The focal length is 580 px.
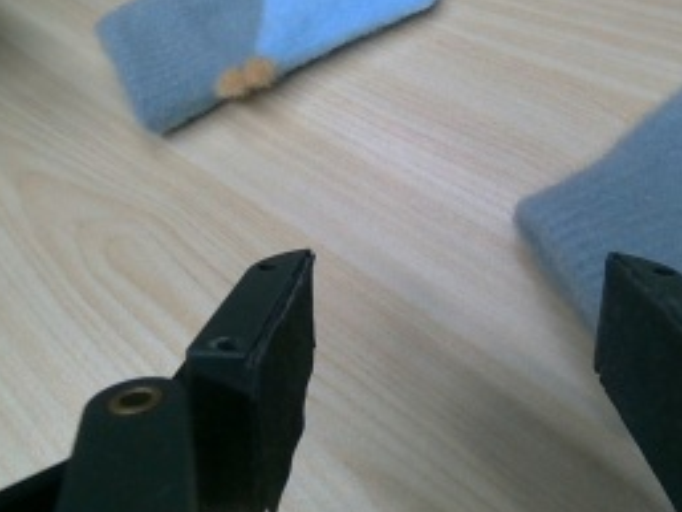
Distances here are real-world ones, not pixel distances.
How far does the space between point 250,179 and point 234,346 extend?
113 millimetres

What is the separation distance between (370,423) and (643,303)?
0.076 m

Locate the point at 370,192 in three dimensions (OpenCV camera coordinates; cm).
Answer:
(0.9, -1.8, 16.3)

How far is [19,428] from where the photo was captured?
16.5 centimetres

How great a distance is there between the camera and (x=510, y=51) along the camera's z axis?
0.168 metres

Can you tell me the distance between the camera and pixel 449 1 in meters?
0.184

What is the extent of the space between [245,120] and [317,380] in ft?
0.294

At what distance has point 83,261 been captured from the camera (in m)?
0.184

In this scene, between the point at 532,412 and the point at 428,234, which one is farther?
the point at 428,234

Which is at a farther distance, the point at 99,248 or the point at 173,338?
the point at 99,248

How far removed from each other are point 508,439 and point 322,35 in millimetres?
129

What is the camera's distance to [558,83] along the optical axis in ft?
0.520

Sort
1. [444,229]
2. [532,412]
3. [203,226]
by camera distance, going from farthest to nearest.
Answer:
[203,226] → [444,229] → [532,412]

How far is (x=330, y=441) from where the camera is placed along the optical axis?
0.451 feet

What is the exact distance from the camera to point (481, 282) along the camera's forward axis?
0.465ft

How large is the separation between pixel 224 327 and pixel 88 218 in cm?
13.3

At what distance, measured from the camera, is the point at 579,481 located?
0.385 feet

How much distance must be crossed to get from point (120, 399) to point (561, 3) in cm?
16.6

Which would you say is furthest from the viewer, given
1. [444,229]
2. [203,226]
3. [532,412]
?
[203,226]

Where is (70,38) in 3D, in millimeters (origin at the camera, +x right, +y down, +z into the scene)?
(-104, -85, 234)

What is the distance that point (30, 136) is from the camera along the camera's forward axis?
0.216 m

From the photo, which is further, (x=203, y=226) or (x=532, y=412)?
(x=203, y=226)

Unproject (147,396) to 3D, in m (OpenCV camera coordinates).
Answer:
(-0.022, 0.016, 0.068)
